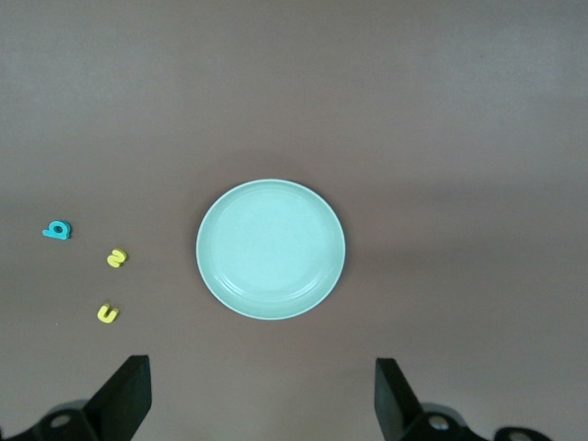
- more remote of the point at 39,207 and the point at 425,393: The point at 425,393.
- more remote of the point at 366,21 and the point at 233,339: The point at 233,339.
